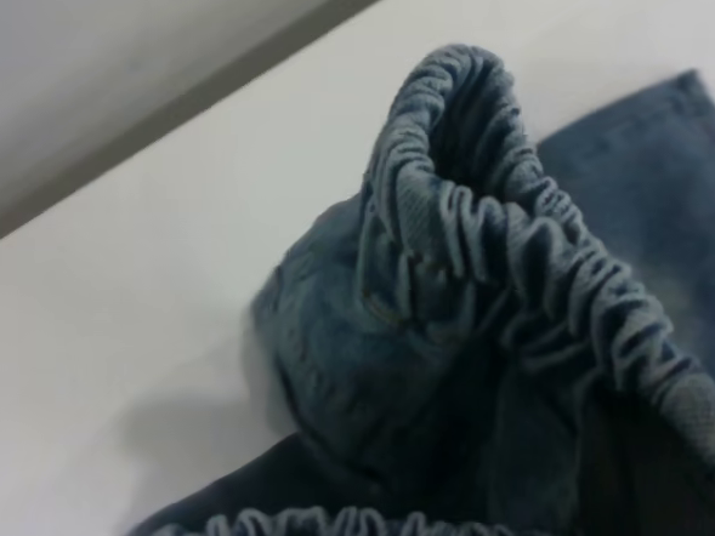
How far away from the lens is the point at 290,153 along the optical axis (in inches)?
15.94

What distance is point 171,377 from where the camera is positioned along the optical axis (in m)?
0.351

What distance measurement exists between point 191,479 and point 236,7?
265mm

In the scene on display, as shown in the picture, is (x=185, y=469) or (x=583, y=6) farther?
(x=583, y=6)

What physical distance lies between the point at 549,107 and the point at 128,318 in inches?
10.26

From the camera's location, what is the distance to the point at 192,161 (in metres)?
0.398

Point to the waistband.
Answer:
[514, 260]

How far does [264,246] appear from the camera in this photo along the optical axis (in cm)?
38.1

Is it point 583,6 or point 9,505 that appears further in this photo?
point 583,6

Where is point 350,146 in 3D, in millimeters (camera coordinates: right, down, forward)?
(-4, -67, 409)

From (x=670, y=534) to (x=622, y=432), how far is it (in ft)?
0.084

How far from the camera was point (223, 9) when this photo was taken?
1.415 ft

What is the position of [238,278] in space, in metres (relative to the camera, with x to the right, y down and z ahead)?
(-0.059, 0.005, 0.373)

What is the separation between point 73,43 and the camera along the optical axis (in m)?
0.390

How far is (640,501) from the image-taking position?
0.092 meters

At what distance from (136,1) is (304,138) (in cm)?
11.1

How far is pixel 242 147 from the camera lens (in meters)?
0.404
